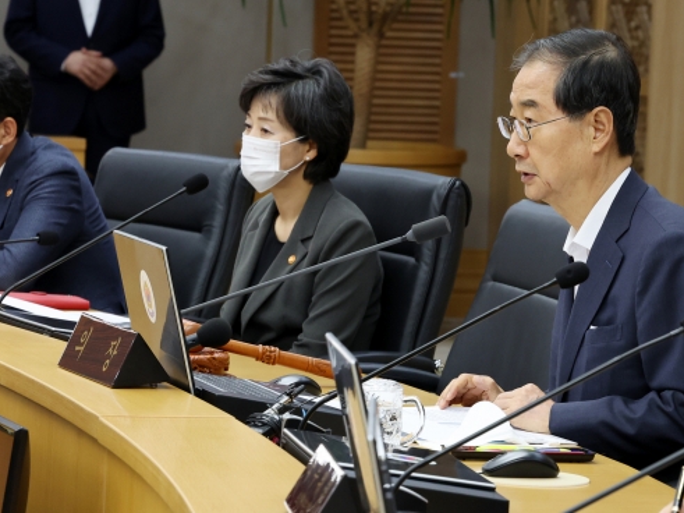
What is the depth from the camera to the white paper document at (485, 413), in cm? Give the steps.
Opposite edges: (419, 446), (573, 442)
True span across the line of sight ≈ 19.8 cm
Span in the image = √((573 − 419)² + (446 − 442)²) = 154 px
Focal length ≈ 2580 px
Depth = focal length × true span ÷ span in the image = 2580 × 19.8 ÷ 154 = 331.7 cm
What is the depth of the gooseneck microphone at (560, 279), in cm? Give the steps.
Opposite edges: (305, 415), (586, 268)
True span across the line of sight ≈ 38.8 cm
Span in the image = √((586 − 305)² + (415 − 268)²) = 317 px
Depth = focal length × true span ÷ span in the image = 2580 × 38.8 ÷ 317 = 315.8 cm
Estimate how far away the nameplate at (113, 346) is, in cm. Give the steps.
Opposite edges: (68, 339), (168, 378)
True span across the line of sight ≈ 14.2 cm
Span in the image = √((168 − 68)² + (378 − 339)²) = 107 px
Depth = focal length × true span ÷ span in the image = 2580 × 14.2 ÷ 107 = 342.4 cm
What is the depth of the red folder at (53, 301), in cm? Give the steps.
Opposite edges: (6, 297), (90, 307)
True span across the line of sight ≈ 16.5 cm
Span in the image = √((90 − 6)² + (307 − 297)²) = 85 px
Depth = focal length × true span ÷ span in the image = 2580 × 16.5 ÷ 85 = 500.8 cm
